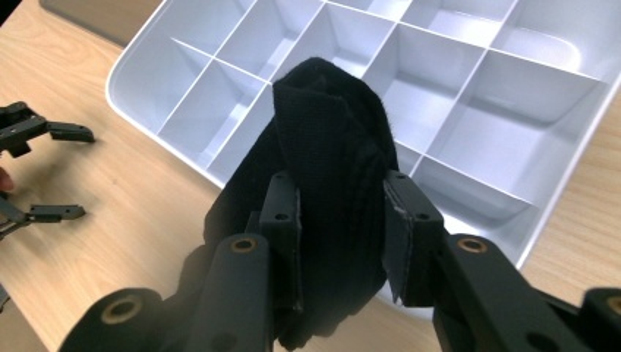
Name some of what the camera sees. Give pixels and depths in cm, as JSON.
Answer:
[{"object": "sock", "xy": [330, 169], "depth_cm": 8.9}, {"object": "tray", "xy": [147, 66], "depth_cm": 27.7}]

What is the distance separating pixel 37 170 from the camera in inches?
14.38

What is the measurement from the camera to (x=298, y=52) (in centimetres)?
24.4

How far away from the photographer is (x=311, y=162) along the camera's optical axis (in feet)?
0.294

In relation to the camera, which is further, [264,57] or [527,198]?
[264,57]

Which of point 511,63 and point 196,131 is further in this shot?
point 196,131

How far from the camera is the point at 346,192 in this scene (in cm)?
9.0

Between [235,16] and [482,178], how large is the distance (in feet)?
0.899

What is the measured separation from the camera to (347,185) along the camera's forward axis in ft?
0.295

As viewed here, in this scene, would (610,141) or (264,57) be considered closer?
(610,141)

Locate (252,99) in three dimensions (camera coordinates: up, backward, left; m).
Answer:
(0.072, -0.302, 0.054)

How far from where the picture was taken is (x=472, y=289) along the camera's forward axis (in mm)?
55

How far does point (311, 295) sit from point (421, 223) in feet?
0.129

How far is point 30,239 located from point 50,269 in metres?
0.050

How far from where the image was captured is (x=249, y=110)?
23.1cm

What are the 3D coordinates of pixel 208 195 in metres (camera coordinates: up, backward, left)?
(-0.018, -0.285, 0.091)

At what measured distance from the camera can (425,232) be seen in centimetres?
7.2

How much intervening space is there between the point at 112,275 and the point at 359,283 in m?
0.284
